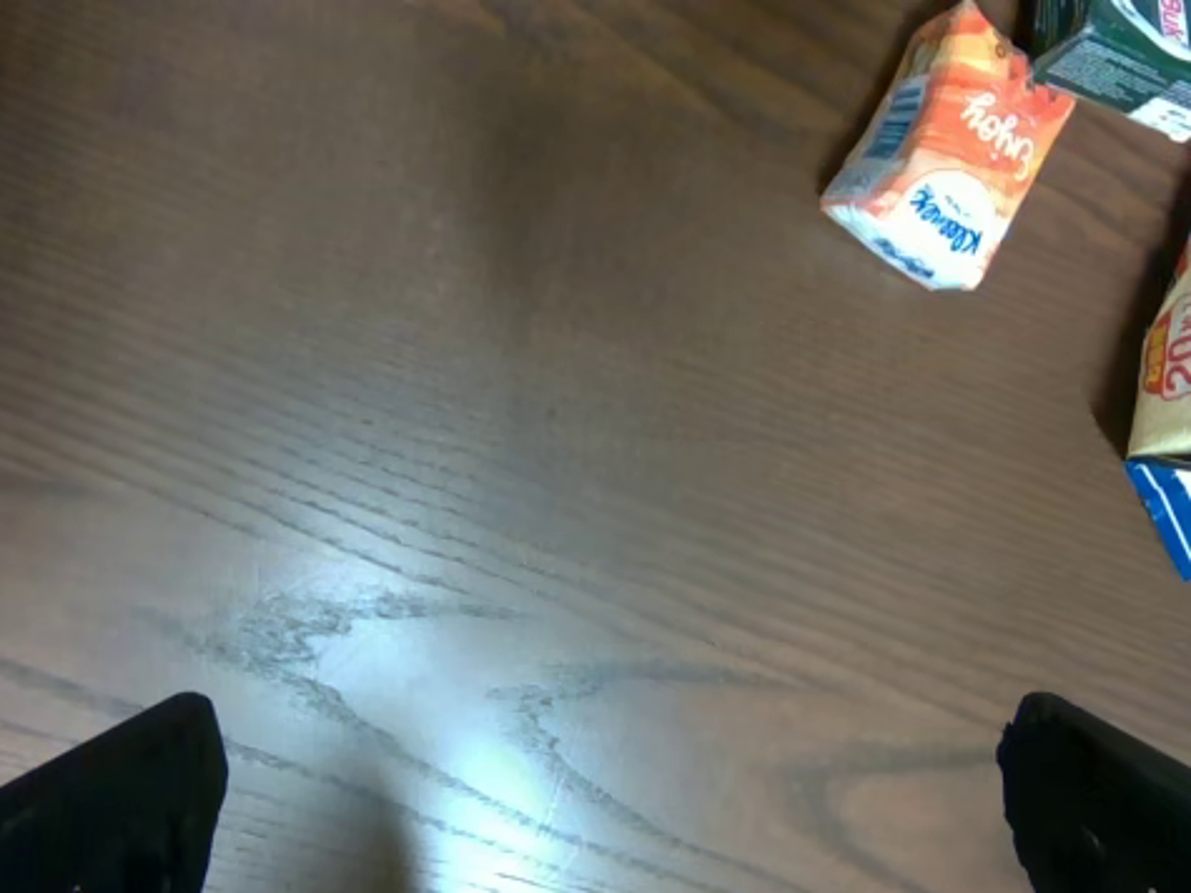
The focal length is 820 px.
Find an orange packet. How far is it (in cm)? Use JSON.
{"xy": [926, 191], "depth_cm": 24.5}
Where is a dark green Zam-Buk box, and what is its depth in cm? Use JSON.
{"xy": [1147, 58], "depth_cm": 23.7}
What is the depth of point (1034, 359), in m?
0.29
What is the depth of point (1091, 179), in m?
0.29
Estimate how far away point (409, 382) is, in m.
0.27
